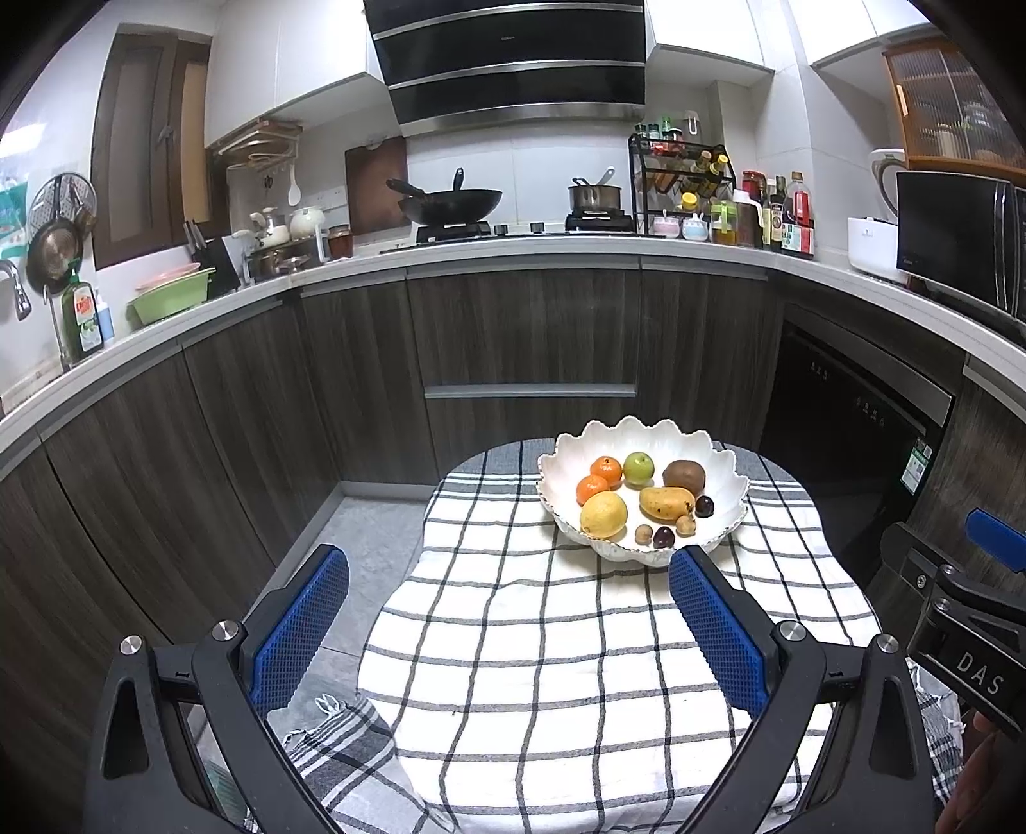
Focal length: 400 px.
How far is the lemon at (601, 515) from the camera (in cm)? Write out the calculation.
Physical span ≈ 5.7 cm
Edge pixels: (580, 515), (627, 515)
Span in the image = 627 - 580 = 47 px
Depth = focal length * physical span / span in the image = 400 * 5.7 / 47 = 48.5 cm
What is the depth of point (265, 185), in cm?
120.7
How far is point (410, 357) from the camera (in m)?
1.055
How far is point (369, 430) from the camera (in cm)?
119.6
